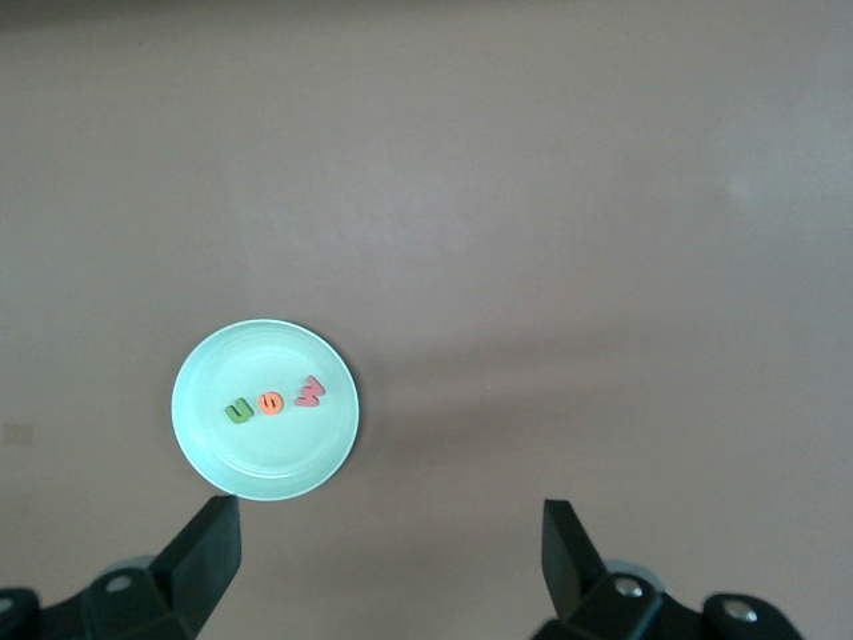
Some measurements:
Q1. Distance from the jaw tips to the blue plate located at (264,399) along the approach axis?
A1. About 15.6 inches.

Q2. Is the blue plate right of the gripper or left of it?
A2. Left.

